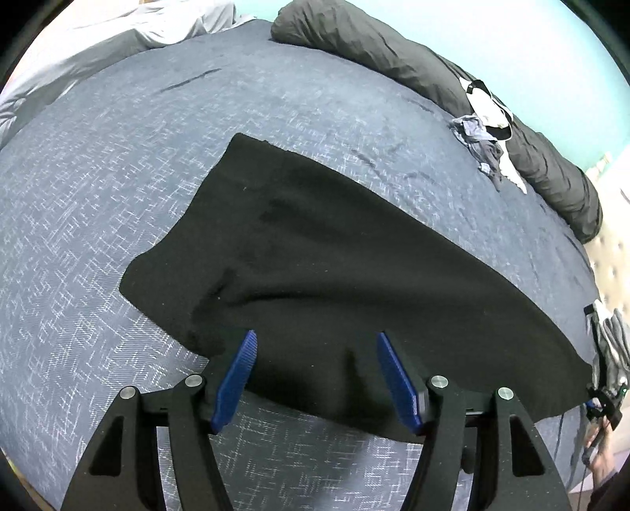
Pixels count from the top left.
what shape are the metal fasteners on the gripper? Small and round
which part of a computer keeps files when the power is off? The storage drive, like an SSD
I want to know how far the black garment at 347,251 is from the camera. Reply in plain English. Maybe 20.4 cm.
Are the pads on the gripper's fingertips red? No, the fingertip pads are blue.
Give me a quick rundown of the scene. A wrist or handheld gripper is over a bed with a patterned grey-blue sheet, and a dark piece of fabric is spread out in front of it. A long rolled grey bundle lies along the far side with some small crumpled cloth items next to it. At the right edge a hand is visible near another device.
Relative to the camera, is the spot at 379,460 farther off than the spot at 149,131? Yes or no? no
If you stretched a string from the black garment at 347,251 straight to the spot at 111,225, how long would it be? Reply in plain English. Roughly 20.7 cm in a straight line.
